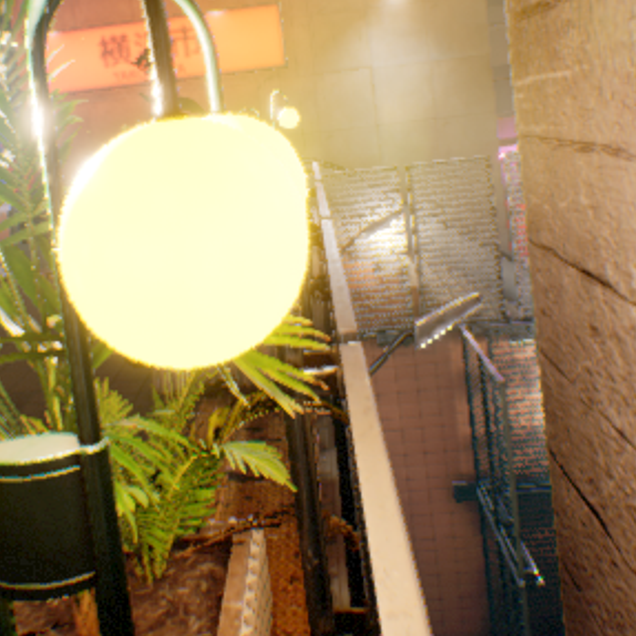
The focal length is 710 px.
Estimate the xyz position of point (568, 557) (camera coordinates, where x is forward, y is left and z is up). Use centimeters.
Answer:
(288, -88, -81)

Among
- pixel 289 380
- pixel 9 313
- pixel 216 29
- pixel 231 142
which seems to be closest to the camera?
pixel 231 142

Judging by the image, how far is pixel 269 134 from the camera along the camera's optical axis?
1162 millimetres

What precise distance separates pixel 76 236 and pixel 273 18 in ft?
58.6

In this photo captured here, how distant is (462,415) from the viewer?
11127 millimetres

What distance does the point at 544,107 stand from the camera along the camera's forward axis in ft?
7.28

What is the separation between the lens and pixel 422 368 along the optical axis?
10905 millimetres

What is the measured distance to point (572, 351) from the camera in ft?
7.86

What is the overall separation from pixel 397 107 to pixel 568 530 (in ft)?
53.3

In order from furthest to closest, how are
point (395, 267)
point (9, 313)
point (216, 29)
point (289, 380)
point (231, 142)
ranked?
point (216, 29) > point (395, 267) > point (9, 313) > point (289, 380) > point (231, 142)

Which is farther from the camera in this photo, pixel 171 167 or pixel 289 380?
pixel 289 380

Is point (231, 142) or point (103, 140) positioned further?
point (103, 140)

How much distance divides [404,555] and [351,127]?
17.5 metres

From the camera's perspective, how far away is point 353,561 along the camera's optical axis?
3.92m

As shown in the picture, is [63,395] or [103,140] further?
[103,140]

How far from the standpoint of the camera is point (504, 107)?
43.7 meters

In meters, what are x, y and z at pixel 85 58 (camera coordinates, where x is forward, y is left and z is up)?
(17.04, 6.06, 6.73)

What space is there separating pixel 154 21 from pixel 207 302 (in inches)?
12.4

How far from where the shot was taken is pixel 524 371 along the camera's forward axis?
35.0 feet

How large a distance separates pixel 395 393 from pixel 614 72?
31.1 feet

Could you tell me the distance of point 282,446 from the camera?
4.55 metres

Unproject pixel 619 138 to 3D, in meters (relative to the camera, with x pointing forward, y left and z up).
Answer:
(1.74, -0.73, 0.45)

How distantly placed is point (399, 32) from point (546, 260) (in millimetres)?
16412
